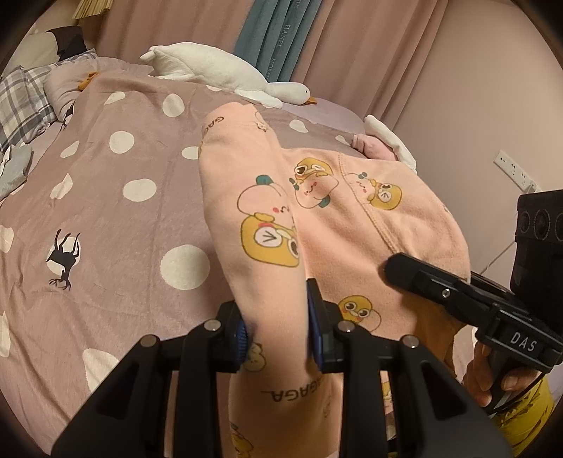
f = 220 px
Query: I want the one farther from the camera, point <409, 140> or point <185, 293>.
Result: point <409, 140>
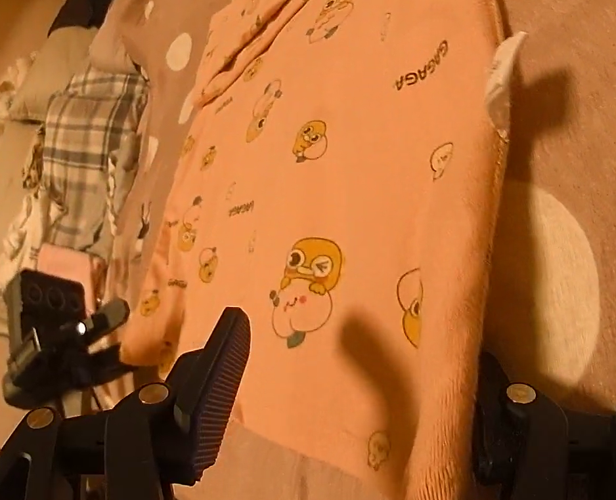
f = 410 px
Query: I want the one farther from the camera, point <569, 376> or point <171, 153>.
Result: point <171, 153>
